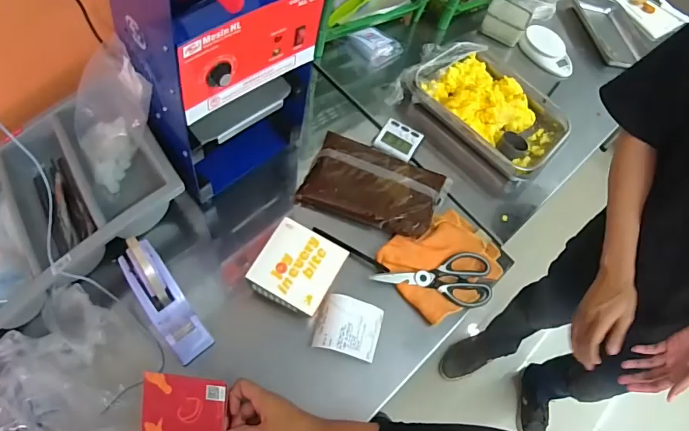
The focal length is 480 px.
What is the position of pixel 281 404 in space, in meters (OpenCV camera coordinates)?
(-0.086, 0.230, 0.558)

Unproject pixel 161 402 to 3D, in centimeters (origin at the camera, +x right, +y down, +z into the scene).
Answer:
(-24.0, 22.0, 53.1)

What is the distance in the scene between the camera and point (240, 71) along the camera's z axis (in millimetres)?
543

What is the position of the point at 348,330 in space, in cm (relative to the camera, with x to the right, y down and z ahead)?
(0.3, 15.7, 64.5)

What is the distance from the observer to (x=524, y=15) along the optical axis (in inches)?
40.71

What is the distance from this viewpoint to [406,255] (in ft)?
2.398

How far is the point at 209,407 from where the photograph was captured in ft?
1.782

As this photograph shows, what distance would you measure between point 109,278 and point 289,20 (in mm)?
460

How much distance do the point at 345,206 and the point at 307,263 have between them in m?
0.133

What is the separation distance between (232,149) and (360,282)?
276mm

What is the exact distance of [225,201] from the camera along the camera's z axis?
78.8 centimetres

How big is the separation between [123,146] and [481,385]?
1298 millimetres

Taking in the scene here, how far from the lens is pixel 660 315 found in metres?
0.618

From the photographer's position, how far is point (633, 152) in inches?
26.50

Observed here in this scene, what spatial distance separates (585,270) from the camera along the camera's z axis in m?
0.901

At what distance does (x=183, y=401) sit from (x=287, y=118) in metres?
0.442

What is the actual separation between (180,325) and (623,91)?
73.6cm

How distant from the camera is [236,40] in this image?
19.66 inches
